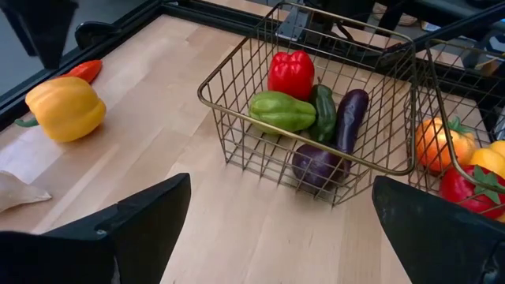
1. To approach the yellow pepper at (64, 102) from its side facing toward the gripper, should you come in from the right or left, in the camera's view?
right
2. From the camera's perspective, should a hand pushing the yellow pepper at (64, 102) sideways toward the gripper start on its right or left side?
left
